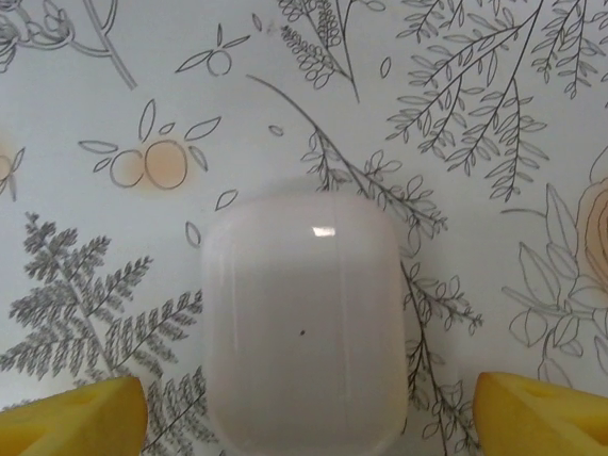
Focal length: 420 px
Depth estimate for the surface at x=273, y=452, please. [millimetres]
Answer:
87 millimetres
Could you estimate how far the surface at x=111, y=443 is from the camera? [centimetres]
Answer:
7.7 centimetres
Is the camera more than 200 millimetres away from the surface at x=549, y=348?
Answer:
No
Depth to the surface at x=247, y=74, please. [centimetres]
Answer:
11.1 centimetres
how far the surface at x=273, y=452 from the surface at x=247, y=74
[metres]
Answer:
0.092 metres
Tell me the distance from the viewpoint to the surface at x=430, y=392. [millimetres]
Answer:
104 millimetres
